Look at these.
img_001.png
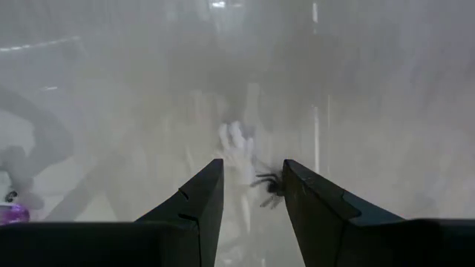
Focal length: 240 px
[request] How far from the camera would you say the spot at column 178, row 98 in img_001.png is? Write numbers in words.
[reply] Twelve centimetres.
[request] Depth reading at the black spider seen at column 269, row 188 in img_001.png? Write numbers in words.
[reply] Fifteen centimetres.
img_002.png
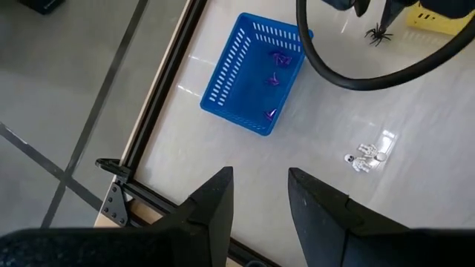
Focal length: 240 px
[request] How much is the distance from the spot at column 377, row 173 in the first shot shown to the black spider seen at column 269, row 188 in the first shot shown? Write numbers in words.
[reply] Six centimetres.
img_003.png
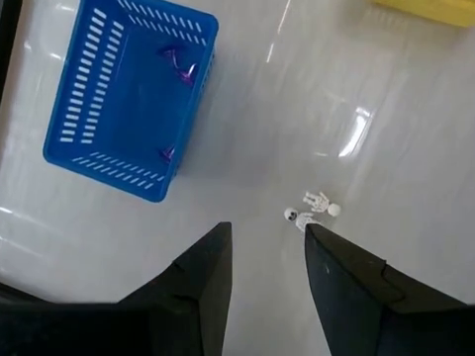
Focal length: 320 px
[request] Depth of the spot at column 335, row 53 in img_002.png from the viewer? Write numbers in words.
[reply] Thirty-six centimetres.
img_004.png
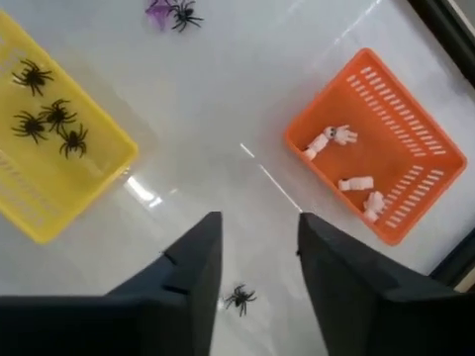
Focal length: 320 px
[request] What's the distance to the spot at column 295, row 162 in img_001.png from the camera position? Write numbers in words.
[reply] Ten centimetres.
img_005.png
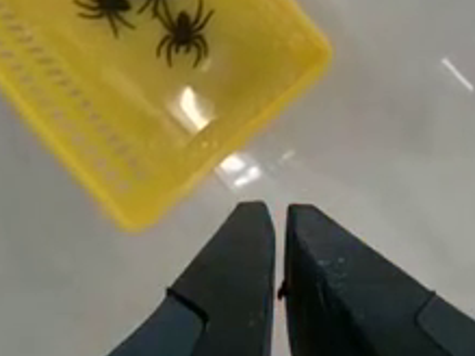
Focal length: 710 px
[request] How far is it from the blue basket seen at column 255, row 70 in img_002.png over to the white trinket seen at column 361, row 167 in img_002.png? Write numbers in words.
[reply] Twenty-one centimetres.
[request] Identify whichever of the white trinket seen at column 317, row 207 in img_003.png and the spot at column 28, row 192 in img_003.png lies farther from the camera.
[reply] The spot at column 28, row 192 in img_003.png.
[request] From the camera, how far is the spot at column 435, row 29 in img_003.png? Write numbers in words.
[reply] Twenty-seven centimetres.
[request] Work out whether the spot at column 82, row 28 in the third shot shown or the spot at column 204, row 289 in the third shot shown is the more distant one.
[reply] The spot at column 82, row 28 in the third shot shown.
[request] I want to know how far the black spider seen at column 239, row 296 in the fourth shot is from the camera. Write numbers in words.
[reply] Thirty-five centimetres.
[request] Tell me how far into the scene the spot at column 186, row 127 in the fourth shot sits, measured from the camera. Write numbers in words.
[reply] Thirty-two centimetres.
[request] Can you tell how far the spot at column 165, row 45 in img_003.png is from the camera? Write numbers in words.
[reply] Thirty centimetres.
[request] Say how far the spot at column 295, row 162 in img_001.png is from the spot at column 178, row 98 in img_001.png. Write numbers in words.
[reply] Seven centimetres.
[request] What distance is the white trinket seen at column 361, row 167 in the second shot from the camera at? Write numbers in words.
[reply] Thirty-three centimetres.
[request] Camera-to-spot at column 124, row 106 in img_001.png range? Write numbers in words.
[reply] Thirteen centimetres.
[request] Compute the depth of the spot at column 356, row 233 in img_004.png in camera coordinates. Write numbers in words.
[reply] Thirty-six centimetres.
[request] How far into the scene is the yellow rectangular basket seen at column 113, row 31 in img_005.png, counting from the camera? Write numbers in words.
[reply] Thirty-three centimetres.
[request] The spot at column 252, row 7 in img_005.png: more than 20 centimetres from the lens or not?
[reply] Yes.
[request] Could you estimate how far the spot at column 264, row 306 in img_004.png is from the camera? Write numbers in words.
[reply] Thirty-five centimetres.
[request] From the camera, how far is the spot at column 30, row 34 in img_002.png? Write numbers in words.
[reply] One hundred ninety-two centimetres.
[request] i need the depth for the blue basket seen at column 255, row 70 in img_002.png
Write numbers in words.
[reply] Thirty-nine centimetres.
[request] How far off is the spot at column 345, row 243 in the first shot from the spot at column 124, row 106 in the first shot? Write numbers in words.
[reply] Twelve centimetres.
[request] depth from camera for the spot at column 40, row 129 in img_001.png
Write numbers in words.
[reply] Fourteen centimetres.
